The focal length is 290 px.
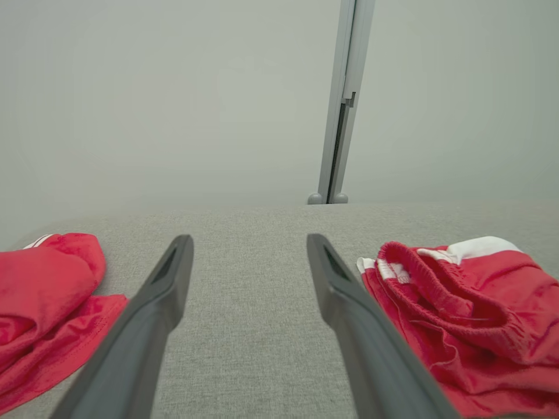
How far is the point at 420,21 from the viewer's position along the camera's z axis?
65.3 cm

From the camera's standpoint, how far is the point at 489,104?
0.76m

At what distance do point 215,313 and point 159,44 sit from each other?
1.977 ft

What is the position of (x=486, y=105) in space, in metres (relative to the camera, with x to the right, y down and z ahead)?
(0.522, -0.263, 0.761)

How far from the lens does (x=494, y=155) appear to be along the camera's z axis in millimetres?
832

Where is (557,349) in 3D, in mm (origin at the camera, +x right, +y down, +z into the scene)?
(185, 93, 190)

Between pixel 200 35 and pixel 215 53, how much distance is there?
0.147 ft

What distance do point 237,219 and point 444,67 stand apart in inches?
24.96

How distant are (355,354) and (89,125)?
785 millimetres

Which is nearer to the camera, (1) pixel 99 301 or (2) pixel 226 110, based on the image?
(1) pixel 99 301

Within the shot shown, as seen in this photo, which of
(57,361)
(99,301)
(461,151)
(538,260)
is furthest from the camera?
(461,151)

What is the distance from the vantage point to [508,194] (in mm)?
901

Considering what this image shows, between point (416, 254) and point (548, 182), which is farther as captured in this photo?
point (548, 182)

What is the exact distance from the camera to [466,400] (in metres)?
0.18

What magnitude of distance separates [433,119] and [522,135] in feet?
0.90

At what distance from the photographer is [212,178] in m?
0.76

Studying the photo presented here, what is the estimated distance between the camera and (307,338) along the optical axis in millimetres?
232

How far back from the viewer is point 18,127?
623 millimetres

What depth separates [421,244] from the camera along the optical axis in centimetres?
36.4

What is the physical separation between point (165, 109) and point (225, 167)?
0.647 feet

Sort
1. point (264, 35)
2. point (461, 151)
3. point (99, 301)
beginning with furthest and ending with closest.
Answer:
point (461, 151)
point (264, 35)
point (99, 301)

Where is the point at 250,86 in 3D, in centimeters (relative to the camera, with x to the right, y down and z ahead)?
(-6.9, -28.4, 66.8)
